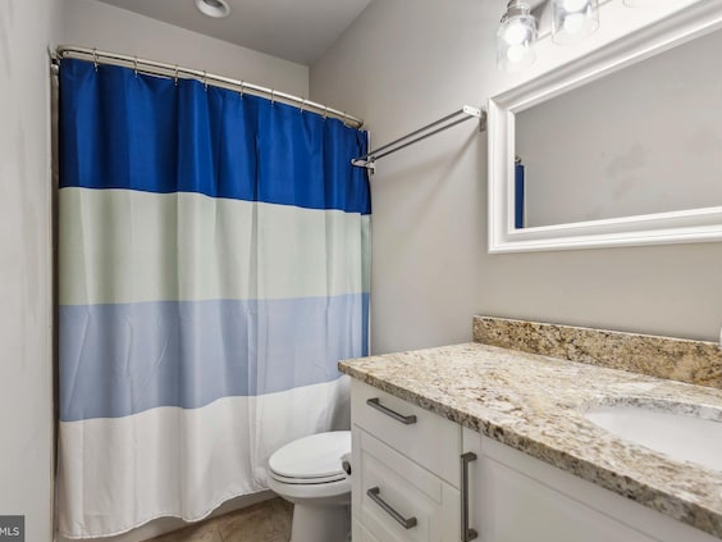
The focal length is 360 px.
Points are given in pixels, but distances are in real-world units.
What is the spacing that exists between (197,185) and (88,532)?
1.37 m

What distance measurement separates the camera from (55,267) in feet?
4.19

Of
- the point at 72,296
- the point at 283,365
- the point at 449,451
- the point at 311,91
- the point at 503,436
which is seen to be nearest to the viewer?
the point at 503,436

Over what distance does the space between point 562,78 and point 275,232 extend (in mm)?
1197

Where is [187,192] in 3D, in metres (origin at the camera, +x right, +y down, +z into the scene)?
(-0.70, -0.31, 1.40)

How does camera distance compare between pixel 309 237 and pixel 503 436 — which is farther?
pixel 309 237

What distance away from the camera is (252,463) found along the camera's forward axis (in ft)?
5.16

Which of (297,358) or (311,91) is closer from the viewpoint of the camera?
(297,358)

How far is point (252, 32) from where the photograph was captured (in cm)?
202

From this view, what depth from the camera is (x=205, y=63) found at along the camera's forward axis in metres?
2.05

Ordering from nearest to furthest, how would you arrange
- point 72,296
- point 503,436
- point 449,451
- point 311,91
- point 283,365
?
point 503,436, point 449,451, point 72,296, point 283,365, point 311,91

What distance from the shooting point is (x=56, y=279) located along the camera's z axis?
1.27 metres

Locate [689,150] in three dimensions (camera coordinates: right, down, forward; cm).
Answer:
(77, -28, 88)

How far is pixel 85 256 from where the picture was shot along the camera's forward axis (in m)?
1.25

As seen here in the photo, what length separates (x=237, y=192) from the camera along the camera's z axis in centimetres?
152

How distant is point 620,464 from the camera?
0.50 metres

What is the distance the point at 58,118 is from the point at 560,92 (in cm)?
171

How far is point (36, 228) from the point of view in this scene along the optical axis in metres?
0.98

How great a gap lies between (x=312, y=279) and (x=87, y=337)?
3.02ft

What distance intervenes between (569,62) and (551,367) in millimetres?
868

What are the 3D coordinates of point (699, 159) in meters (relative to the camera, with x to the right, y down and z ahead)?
(0.78, -0.26, 0.86)

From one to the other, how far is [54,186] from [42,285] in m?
0.43

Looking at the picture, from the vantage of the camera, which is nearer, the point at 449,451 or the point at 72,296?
the point at 449,451
